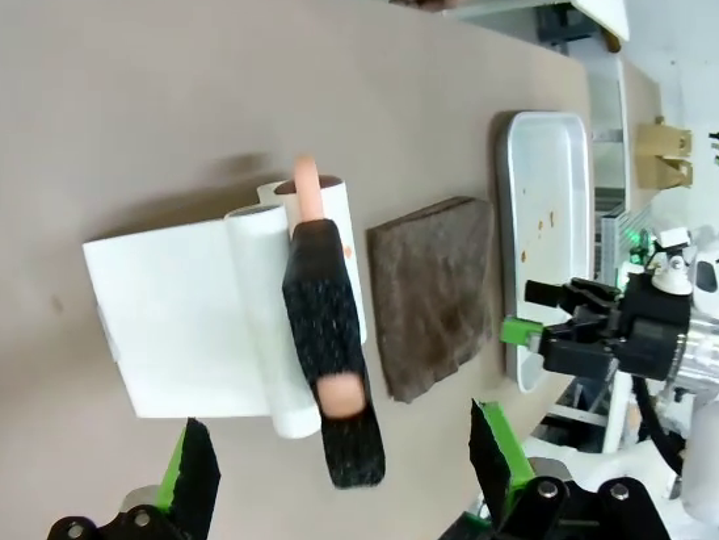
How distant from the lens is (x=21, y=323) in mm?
191

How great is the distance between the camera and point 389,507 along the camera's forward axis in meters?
0.44

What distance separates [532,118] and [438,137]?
19.7cm

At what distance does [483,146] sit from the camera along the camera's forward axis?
0.51 meters

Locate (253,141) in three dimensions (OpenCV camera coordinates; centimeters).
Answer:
(-6.6, -8.2, 28.8)

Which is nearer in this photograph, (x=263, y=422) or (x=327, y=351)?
(x=327, y=351)

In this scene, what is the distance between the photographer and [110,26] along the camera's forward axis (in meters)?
0.21

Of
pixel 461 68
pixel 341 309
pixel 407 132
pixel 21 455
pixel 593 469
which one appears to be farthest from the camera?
pixel 593 469

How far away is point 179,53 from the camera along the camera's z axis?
241 millimetres

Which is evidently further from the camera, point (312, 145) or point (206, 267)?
point (312, 145)

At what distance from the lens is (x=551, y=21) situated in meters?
3.40

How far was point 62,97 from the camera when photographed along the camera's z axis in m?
0.20

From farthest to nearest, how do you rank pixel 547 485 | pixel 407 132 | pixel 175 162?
1. pixel 407 132
2. pixel 175 162
3. pixel 547 485

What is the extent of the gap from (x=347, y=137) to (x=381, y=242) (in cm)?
8.6

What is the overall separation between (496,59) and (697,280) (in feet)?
1.12

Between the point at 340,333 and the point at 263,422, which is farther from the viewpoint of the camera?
the point at 263,422

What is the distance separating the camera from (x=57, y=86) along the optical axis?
19.3cm

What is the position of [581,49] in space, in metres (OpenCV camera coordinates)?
(1.841, -1.851, 3.362)

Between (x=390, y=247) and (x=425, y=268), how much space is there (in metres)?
0.06

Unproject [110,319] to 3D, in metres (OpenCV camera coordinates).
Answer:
(-0.130, 0.025, 0.224)

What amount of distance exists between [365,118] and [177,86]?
0.524 ft

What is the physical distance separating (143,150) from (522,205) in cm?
48.9

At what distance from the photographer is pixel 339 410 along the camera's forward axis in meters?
0.15
